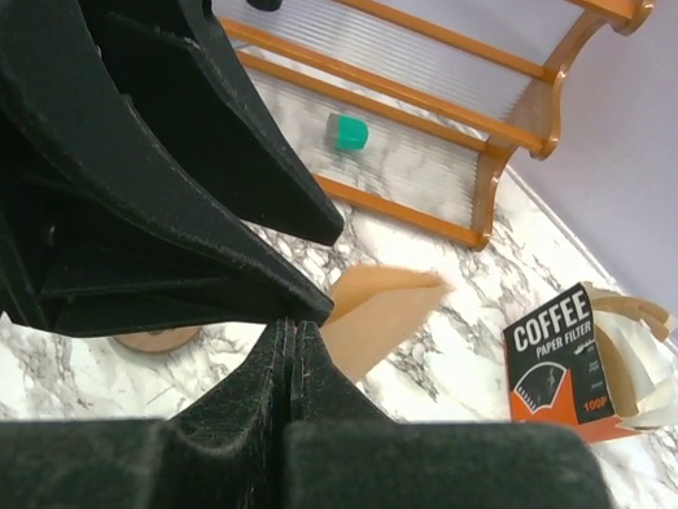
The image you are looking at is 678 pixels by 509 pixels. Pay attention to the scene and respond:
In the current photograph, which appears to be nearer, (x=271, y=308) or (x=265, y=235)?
(x=271, y=308)

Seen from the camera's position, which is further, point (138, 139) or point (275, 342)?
point (275, 342)

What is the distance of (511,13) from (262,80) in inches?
13.10

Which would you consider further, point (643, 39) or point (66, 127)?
point (643, 39)

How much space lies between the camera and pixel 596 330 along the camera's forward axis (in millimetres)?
486

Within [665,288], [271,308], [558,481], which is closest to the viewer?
[558,481]

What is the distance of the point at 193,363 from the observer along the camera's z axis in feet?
1.622

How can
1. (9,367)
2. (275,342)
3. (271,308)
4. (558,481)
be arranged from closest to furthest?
1. (558,481)
2. (275,342)
3. (271,308)
4. (9,367)

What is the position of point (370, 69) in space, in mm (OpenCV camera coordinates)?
(35, -211, 586)

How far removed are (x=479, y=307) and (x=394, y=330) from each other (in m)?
0.446

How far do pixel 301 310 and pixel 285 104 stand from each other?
0.606m

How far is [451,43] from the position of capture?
0.613 metres

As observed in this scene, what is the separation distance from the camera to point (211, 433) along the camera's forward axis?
69 mm

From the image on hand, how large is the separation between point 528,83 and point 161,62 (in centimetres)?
62.0

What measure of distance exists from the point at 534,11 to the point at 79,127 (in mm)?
661

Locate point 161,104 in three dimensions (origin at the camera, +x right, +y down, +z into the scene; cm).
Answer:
(-4.7, -4.0, 13.4)

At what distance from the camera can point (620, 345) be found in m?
0.456

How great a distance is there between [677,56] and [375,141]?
0.350m

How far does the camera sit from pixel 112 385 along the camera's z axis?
0.464 meters

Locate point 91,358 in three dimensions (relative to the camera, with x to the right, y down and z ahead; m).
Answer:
(-0.237, 0.099, 0.471)

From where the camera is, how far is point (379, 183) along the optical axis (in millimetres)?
678

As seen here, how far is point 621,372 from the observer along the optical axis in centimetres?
44.7

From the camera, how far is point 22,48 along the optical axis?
6.5 centimetres
